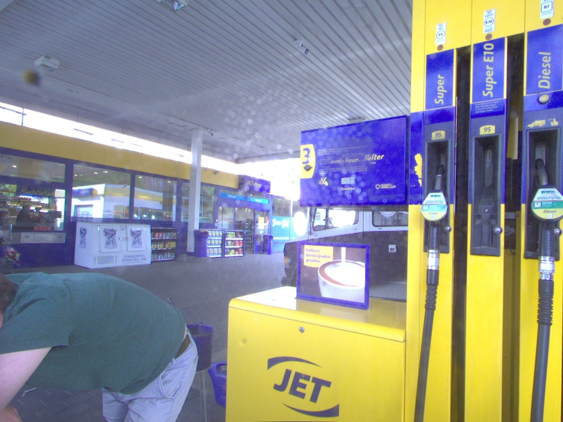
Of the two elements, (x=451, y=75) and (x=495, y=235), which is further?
(x=451, y=75)

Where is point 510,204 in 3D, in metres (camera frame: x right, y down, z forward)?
(0.77, -0.02, 1.11)

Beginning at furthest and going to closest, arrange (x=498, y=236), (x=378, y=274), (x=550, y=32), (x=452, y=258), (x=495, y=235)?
(x=378, y=274), (x=452, y=258), (x=495, y=235), (x=498, y=236), (x=550, y=32)

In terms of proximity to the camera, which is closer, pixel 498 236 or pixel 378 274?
pixel 498 236

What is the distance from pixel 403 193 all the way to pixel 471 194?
26cm

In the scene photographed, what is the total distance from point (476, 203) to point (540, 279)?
3971 millimetres

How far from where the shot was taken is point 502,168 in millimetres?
1207

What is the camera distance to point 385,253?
5312 millimetres

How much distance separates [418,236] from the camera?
4.87 ft

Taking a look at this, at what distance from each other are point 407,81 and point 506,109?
392mm

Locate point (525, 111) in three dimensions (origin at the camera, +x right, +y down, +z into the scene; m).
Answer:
(0.82, -0.32, 1.11)

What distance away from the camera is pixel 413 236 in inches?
58.9

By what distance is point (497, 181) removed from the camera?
1.24 meters

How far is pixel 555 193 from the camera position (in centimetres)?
110

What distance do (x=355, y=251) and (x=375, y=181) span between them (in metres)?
4.45

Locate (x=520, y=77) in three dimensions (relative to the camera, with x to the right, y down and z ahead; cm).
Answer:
(74, -39, 103)

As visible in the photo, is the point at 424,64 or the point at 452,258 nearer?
the point at 424,64

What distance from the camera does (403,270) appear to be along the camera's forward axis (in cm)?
513

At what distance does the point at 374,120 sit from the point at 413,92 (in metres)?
0.17

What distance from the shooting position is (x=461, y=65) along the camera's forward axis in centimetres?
123

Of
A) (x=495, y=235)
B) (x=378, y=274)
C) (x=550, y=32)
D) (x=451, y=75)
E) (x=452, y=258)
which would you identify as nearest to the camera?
(x=550, y=32)

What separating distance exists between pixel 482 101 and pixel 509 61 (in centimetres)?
15

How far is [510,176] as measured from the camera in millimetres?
1114
